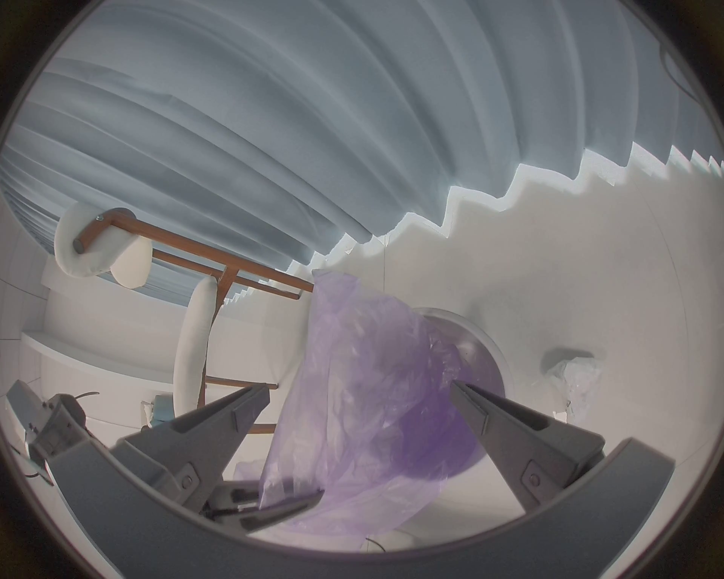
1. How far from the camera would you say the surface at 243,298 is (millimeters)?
The depth is 1353 millimetres.
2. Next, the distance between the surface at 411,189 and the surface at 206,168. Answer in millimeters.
Straight line: 505 millimetres.
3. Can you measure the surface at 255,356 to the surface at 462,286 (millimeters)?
About 1069 millimetres, straight-line.
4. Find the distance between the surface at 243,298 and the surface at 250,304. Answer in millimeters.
~196 millimetres
